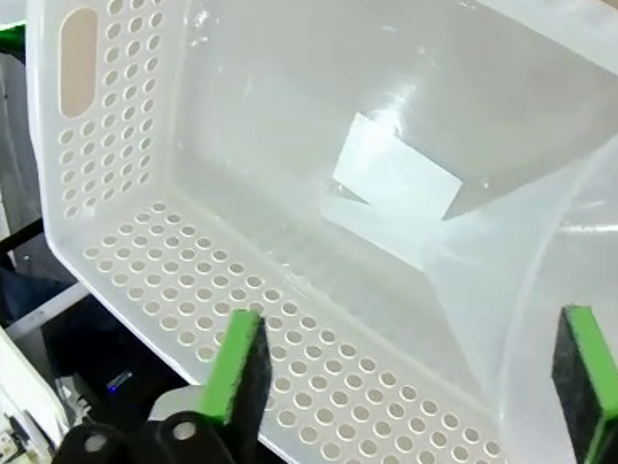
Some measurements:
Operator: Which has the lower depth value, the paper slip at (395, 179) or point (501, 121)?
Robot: point (501, 121)
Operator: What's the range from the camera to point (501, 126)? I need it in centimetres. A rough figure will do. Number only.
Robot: 19
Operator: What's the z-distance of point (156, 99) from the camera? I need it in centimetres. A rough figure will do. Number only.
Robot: 28
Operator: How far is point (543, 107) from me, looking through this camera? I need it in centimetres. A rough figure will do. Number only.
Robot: 18
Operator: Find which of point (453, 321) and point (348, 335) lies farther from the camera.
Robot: point (348, 335)
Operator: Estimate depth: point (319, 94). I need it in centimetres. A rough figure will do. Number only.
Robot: 23
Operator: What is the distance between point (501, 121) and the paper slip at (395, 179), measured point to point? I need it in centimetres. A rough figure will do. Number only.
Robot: 5
